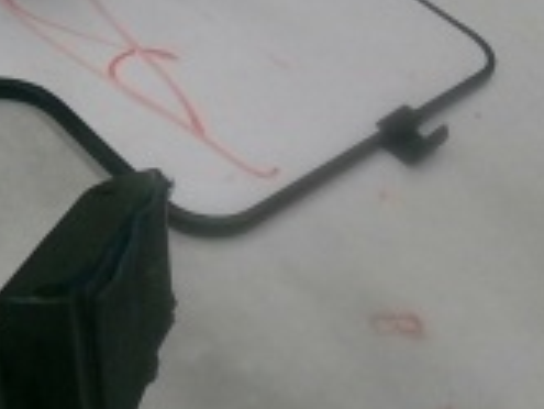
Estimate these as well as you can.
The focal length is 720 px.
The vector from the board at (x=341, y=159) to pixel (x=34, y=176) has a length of 3.4 in.
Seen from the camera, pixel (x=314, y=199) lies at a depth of 8.3 in.
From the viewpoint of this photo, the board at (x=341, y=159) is 8.6 in away.
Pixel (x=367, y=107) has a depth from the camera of 9.4 in.
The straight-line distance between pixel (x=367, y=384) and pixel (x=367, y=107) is 4.0 in.
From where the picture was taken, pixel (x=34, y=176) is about 7.6 in away.
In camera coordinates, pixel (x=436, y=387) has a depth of 6.9 in.
